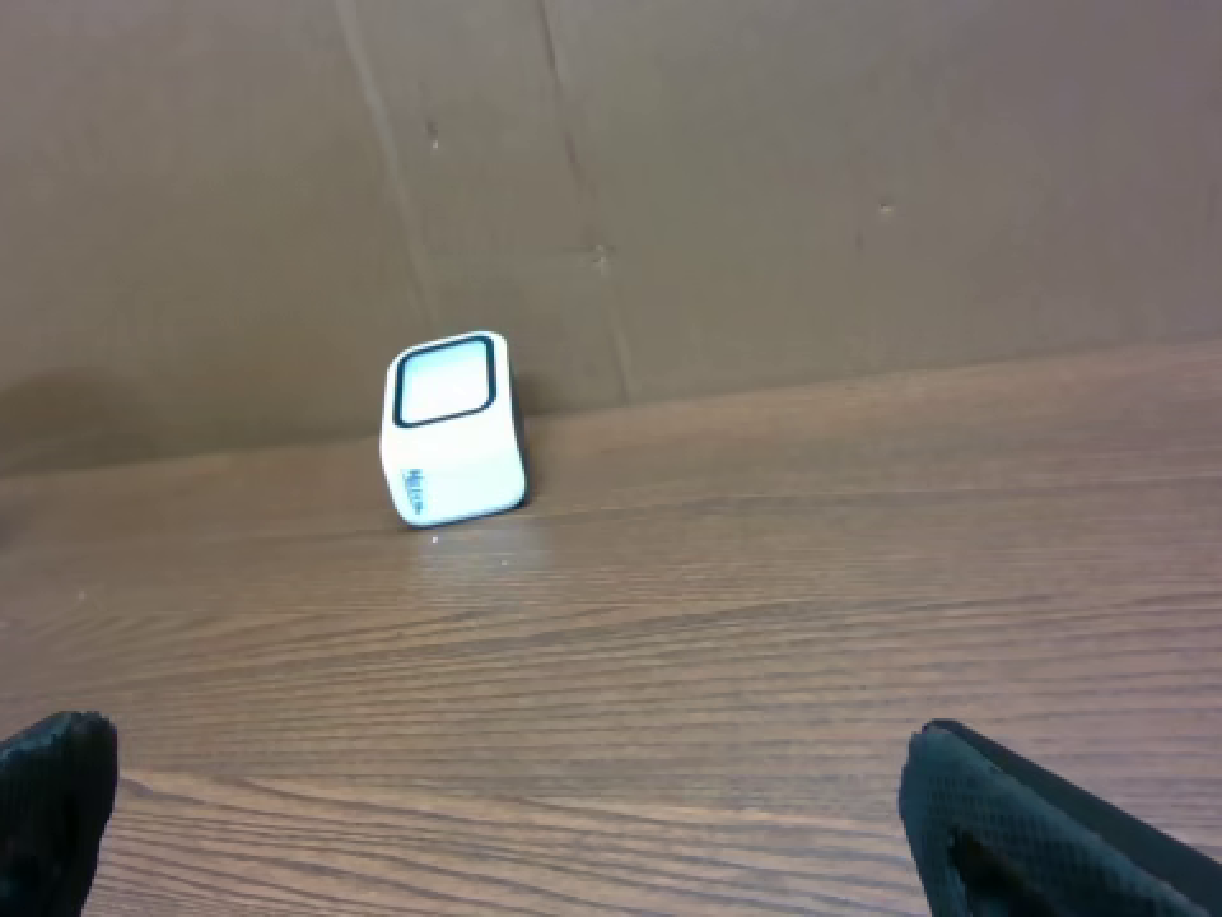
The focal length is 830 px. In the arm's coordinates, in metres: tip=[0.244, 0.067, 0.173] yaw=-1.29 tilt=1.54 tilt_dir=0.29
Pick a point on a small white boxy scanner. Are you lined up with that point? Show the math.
Small white boxy scanner: pixel (454, 429)
Spot straight below the gripper: below the image
Error right in the image ~ -0.074 m
Error up in the image ~ 0.416 m
Image right, in the arm's axes = (cos(yaw), sin(yaw)) = (cos(-1.29), sin(-1.29)) = (0.277, -0.961)
Image up, in the arm's axes = (-sin(yaw), cos(yaw)) = (0.961, 0.277)
Move = error right * image right + error up * image up = -0.074 * (0.277, -0.961) + 0.416 * (0.961, 0.277) = (0.379, 0.186) m
Goal = tip + move = (0.244, 0.067) + (0.379, 0.186) = (0.623, 0.253) m
Distance to move = sqrt(0.379**2 + 0.186**2) = 0.422 m
Lined up (within 0.02 m)? 0.422 >= 0.02, so no
